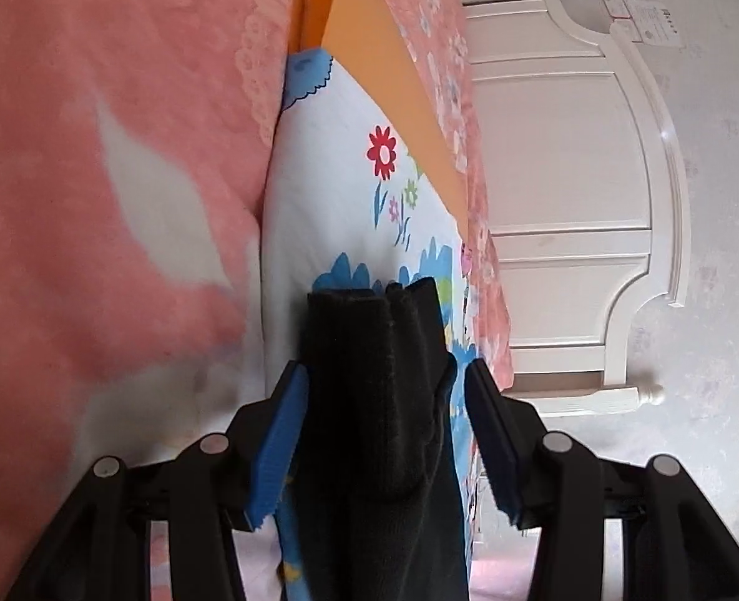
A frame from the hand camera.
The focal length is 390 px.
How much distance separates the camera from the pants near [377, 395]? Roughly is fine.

13 centimeters

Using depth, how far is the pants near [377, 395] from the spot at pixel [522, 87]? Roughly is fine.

127 centimeters

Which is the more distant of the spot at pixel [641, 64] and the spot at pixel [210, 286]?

the spot at pixel [641, 64]

